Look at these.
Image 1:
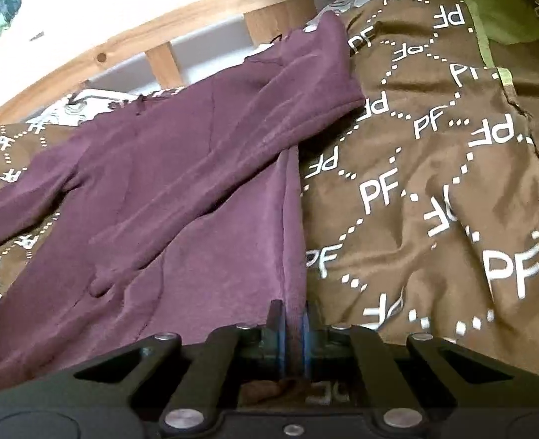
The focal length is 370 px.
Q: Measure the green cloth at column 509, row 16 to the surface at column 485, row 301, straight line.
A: 316 millimeters
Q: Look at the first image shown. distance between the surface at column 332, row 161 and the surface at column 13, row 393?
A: 303 millimeters
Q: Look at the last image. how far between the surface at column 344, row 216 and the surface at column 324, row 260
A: 43 millimeters
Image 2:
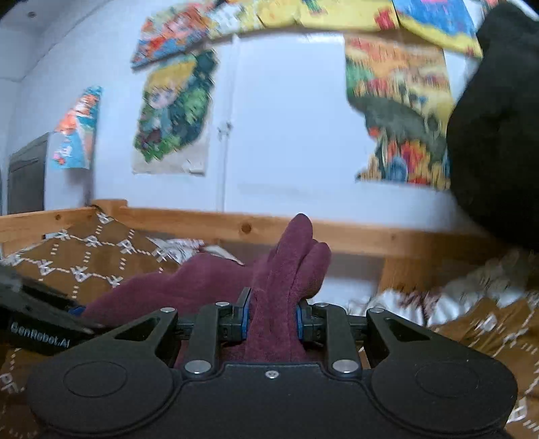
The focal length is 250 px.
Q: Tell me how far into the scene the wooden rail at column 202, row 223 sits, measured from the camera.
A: 532 millimeters
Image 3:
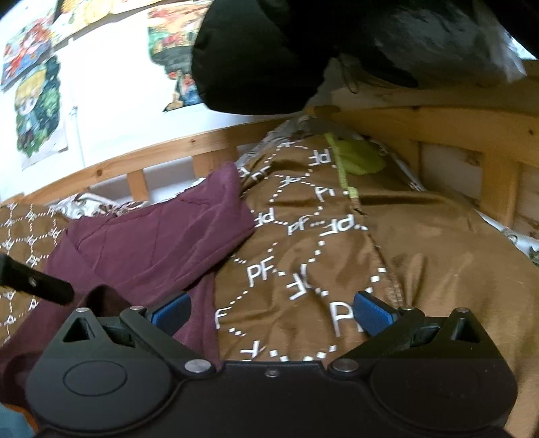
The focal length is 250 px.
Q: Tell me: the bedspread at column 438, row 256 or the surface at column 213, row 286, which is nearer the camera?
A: the bedspread at column 438, row 256
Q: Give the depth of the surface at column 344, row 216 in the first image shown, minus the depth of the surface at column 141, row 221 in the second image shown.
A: -293 millimeters
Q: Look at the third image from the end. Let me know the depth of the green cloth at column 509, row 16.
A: 283 millimeters
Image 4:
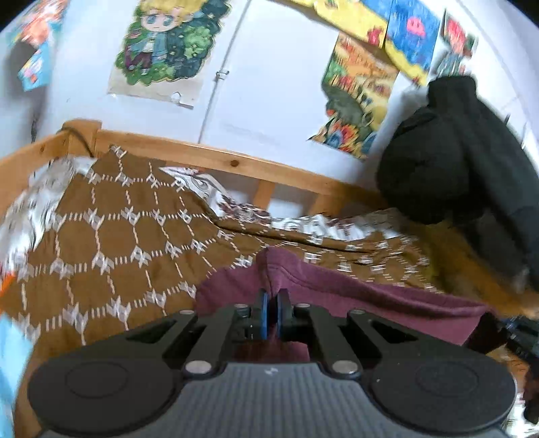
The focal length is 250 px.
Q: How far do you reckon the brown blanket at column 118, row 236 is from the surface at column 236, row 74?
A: 510 millimeters
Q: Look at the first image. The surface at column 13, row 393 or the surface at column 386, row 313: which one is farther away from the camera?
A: the surface at column 386, row 313
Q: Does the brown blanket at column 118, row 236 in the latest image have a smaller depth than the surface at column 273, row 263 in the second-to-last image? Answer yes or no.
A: no
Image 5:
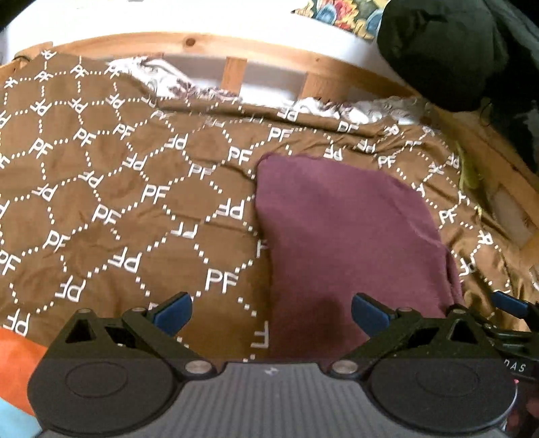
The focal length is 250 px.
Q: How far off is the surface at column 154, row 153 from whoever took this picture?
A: 326 millimeters
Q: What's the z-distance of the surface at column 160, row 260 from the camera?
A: 238 millimeters
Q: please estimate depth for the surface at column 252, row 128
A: 364 millimeters
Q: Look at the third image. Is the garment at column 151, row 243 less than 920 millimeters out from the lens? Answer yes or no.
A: yes
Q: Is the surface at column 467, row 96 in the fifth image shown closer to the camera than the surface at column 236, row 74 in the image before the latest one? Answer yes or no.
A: yes
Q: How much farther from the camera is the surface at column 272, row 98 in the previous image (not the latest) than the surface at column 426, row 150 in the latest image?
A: 244 millimeters
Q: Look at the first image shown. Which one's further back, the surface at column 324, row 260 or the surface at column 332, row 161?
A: the surface at column 332, row 161
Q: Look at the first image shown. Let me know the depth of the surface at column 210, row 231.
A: 273 millimeters
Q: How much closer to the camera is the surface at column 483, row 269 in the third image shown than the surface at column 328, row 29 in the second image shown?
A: 338 millimeters
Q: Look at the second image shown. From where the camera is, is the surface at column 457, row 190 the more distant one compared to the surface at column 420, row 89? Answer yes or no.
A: no
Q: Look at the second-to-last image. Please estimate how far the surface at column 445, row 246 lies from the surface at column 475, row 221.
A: 174 millimeters
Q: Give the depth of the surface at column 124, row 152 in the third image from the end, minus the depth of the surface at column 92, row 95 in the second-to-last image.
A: 150 millimeters
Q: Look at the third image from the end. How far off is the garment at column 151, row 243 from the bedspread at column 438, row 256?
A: 388 millimeters
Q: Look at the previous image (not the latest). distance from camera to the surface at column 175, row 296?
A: 385 millimeters
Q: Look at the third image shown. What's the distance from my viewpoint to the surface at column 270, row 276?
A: 254 millimeters
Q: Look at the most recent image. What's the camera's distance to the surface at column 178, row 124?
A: 351 millimeters
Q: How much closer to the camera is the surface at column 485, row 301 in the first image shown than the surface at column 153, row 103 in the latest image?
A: 220 millimeters
